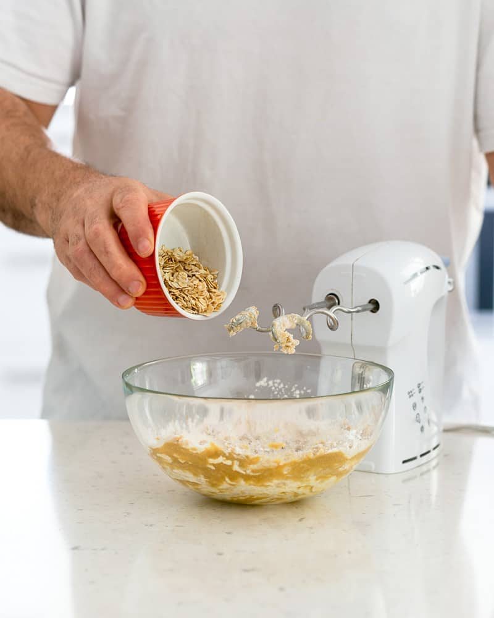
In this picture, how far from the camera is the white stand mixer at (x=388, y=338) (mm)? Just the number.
1105
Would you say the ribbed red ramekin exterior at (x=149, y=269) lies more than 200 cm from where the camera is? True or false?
false
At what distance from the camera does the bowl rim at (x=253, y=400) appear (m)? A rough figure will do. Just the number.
0.96
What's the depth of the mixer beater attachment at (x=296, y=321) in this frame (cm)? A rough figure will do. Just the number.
105
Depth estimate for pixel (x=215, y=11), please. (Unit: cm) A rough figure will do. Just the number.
133
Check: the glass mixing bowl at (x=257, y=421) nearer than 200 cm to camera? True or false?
true
